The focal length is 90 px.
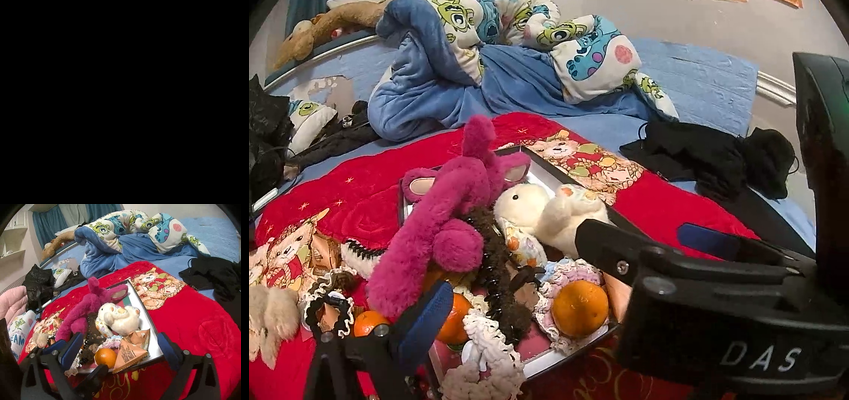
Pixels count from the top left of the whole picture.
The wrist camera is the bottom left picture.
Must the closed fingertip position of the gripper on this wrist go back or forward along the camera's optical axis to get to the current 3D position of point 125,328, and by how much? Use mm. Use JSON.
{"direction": "forward", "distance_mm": 36}

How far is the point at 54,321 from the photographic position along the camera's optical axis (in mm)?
400

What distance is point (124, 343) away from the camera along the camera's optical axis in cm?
14.5

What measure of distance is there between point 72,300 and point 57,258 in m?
0.992

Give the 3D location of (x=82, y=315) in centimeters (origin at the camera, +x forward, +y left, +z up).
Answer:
(22.1, 9.4, -2.2)

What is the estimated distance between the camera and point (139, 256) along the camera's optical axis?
666 mm

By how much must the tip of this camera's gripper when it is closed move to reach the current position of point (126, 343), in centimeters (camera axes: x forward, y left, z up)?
(1.6, -0.9, -2.4)

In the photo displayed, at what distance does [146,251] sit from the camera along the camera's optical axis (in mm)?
663

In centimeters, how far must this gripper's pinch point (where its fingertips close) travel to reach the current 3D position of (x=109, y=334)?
7.7

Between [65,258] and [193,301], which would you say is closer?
[193,301]

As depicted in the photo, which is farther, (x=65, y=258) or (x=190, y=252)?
(x=65, y=258)

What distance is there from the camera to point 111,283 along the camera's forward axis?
0.520m

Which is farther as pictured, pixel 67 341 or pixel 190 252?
pixel 190 252

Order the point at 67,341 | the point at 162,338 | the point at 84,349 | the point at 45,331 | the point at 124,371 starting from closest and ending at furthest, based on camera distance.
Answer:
the point at 162,338, the point at 124,371, the point at 84,349, the point at 67,341, the point at 45,331

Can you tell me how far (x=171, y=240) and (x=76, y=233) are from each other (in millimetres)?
804

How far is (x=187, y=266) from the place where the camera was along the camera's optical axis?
0.404 meters

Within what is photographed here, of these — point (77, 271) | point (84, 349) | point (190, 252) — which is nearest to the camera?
point (84, 349)

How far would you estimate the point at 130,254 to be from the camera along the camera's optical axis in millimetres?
680

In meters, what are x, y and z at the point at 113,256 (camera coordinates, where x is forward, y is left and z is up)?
(0.719, 0.056, 0.430)

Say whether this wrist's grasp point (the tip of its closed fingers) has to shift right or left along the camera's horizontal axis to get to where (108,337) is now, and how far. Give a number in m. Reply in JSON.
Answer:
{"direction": "left", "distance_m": 0.027}

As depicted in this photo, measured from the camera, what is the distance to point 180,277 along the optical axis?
33.9 centimetres

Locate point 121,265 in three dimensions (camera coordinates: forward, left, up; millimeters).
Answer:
(684, -13, 326)

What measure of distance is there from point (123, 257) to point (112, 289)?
0.541 metres

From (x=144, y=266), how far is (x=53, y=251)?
120.0 centimetres

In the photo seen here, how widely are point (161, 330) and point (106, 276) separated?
0.546 metres

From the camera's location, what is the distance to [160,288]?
30.7 cm

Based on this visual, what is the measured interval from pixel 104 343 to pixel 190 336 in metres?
0.175
